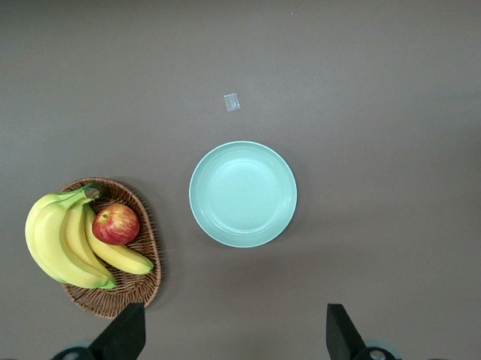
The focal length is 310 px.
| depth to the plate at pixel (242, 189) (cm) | 58 |
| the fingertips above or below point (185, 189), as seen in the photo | below |
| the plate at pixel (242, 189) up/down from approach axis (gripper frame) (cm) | up 3 |
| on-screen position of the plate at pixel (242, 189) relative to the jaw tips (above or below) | above |
